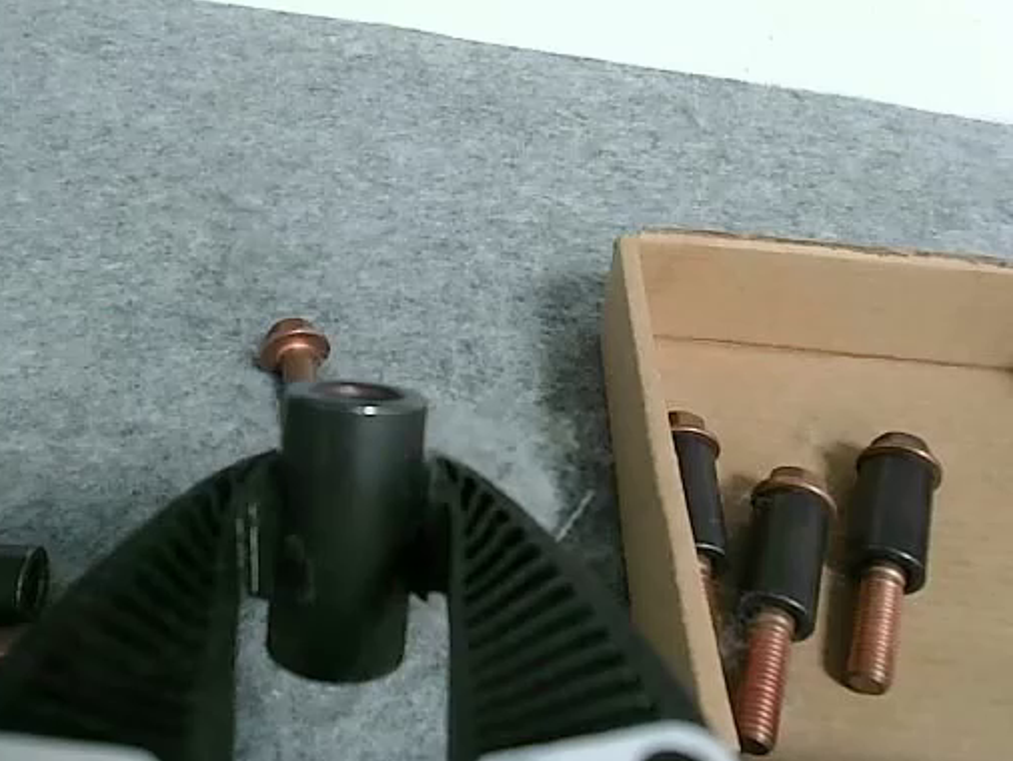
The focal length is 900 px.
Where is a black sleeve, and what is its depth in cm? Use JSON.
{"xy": [351, 445], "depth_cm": 11.6}
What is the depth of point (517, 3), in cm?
42.3
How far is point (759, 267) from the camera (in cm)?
26.8
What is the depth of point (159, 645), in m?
0.088
